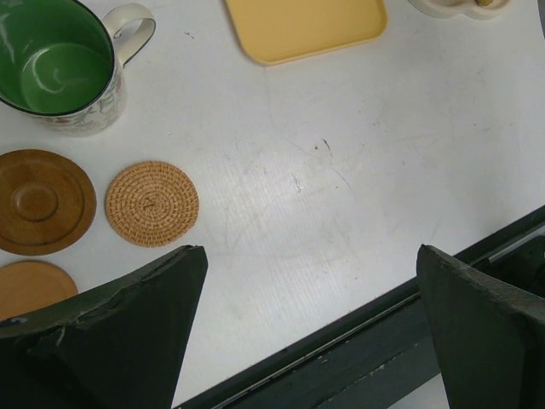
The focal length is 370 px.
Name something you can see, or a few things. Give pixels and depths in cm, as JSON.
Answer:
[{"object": "green-lined patterned mug", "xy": [44, 64], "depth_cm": 40.7}]

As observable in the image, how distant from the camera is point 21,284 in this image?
40.8 cm

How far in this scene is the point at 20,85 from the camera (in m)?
0.397

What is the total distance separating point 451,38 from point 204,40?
0.381m

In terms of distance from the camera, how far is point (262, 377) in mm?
487

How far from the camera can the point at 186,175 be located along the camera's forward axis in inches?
17.79

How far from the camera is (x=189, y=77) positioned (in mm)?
454

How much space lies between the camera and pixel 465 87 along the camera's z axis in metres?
0.564

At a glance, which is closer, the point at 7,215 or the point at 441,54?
the point at 7,215

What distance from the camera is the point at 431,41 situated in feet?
1.789

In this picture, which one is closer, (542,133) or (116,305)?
(116,305)

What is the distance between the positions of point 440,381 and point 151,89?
0.596m

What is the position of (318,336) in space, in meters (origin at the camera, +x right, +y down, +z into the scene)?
(0.064, 0.183, 0.505)

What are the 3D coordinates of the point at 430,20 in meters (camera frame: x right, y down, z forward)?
(0.243, -0.283, 0.544)

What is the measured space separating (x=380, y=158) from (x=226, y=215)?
0.765ft

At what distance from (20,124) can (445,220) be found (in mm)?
562

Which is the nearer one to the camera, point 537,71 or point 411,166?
point 411,166

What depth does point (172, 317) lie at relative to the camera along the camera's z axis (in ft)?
0.399
